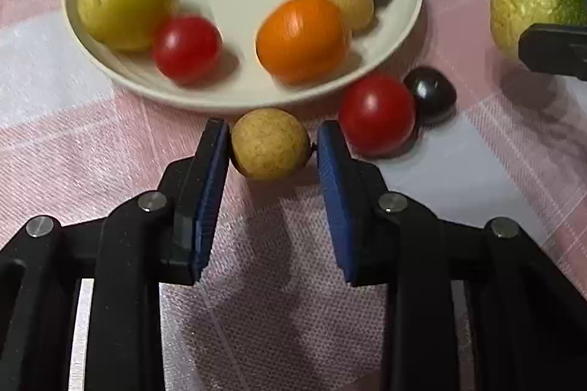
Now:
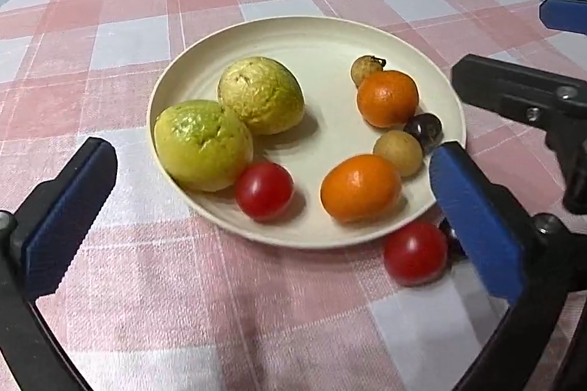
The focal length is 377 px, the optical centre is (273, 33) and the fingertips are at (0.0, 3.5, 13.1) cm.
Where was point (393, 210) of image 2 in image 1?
[344, 66]
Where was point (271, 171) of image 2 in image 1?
[194, 24]
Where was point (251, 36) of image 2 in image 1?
out of view
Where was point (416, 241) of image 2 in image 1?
[376, 99]
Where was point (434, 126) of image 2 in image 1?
out of view
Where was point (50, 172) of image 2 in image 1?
out of view
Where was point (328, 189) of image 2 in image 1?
[263, 39]
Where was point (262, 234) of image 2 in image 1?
[188, 97]
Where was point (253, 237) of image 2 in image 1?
[180, 103]
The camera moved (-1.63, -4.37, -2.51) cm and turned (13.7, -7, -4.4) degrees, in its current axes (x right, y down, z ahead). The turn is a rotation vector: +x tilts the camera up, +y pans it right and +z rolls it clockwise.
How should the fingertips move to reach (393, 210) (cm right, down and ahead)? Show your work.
In image 1: (344, 66)
Lens distortion: too large to triangulate
Estimated depth ≈ 21.2 cm
Right of the camera ≈ 7.6 cm
Down from the camera ≈ 11.3 cm
Offset = (right, down, depth) - fingertips = (7.6, 11.3, 21.2) - (0.0, 3.5, 13.1) = (7.6, 7.8, 8.1) cm
Is that point where the fingertips would close? no
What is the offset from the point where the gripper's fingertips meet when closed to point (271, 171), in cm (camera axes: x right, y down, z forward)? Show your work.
In image 1: (194, 24)
Lens distortion: too large to triangulate
Estimated depth ≈ 21.5 cm
Right of the camera ≈ -0.1 cm
Down from the camera ≈ 8.3 cm
Offset = (right, down, depth) - fingertips = (-0.1, 8.3, 21.5) - (0.0, 3.5, 13.1) = (-0.1, 4.8, 8.4) cm
Is that point where the fingertips would close? no
